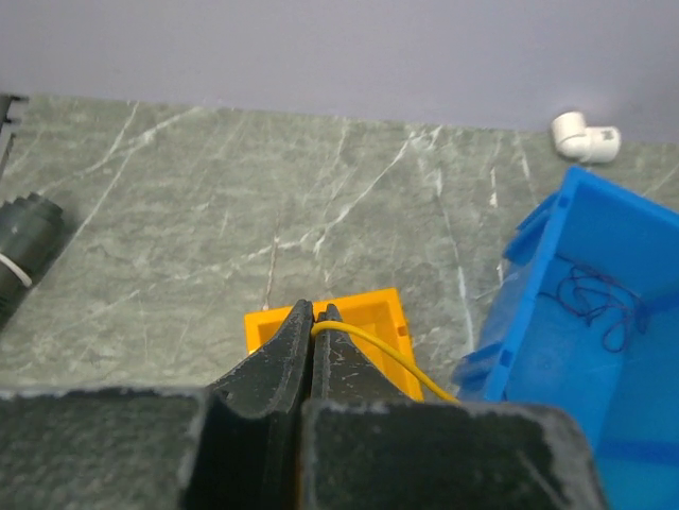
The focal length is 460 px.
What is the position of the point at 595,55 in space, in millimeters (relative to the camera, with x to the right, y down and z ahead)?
(237, -184, 421)

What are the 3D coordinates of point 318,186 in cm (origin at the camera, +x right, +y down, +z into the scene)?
(-2.1, -7.0, 47.2)

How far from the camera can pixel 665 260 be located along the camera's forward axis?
389 mm

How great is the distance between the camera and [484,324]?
16.97 inches

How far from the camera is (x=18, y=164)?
0.460 m

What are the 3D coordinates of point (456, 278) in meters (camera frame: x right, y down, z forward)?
(0.114, 0.023, 0.446)

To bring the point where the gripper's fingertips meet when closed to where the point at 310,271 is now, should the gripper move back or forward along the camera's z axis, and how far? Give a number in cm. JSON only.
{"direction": "forward", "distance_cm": 29.0}

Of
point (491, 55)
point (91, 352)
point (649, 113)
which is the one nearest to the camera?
point (91, 352)

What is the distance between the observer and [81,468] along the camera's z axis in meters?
0.031

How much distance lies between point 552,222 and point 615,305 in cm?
15.7

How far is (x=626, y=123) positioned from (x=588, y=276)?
0.188 m

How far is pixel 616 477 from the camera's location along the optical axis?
1.159 ft

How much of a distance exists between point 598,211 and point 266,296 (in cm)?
29.8

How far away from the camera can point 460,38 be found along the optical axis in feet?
1.350

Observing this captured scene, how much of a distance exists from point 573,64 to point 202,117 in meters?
0.377

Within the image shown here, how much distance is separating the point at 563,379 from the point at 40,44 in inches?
23.02

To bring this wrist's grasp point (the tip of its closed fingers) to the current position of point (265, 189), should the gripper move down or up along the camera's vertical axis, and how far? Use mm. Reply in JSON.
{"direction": "up", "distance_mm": 85}

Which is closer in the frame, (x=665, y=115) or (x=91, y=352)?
(x=91, y=352)

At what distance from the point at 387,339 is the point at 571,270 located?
21.5 centimetres

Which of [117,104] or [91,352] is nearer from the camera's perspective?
[91,352]

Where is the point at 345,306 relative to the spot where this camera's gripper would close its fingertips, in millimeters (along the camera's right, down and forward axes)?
(11, 21, 200)

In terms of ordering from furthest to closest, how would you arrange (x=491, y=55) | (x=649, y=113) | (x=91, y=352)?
(x=649, y=113)
(x=491, y=55)
(x=91, y=352)

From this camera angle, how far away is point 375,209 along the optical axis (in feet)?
1.531

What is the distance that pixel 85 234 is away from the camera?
43.8 cm

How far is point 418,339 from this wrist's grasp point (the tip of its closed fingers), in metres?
0.291

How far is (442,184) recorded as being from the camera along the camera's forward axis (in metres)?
0.483
